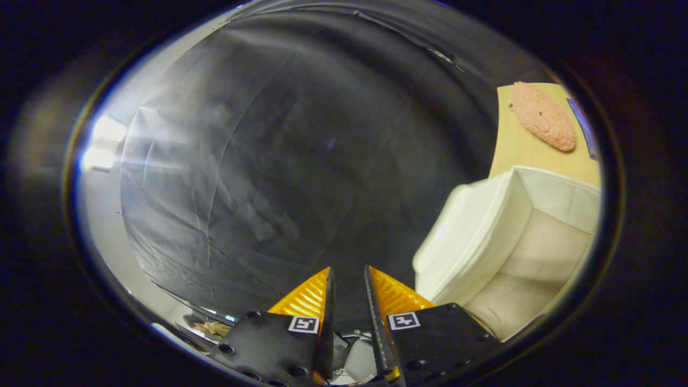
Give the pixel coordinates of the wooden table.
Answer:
[518, 148]

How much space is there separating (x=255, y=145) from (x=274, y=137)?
42mm

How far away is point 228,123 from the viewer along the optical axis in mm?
260

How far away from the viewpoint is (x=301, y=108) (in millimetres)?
265

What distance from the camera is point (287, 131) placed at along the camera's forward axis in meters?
0.275

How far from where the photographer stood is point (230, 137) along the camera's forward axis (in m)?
0.268

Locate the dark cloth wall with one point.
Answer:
[301,161]

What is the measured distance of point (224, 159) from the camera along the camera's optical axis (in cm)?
27.8

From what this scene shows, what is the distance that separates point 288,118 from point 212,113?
0.648ft

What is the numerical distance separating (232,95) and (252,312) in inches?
16.30

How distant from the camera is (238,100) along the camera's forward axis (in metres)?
0.248

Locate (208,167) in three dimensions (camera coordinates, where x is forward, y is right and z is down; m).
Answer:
(0.279, -0.294, -0.080)

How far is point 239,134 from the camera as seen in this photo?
0.268 meters

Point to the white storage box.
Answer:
(486,236)

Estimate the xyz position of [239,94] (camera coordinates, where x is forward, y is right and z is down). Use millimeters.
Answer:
(244, -223, -250)

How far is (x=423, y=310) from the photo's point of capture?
0.065 meters
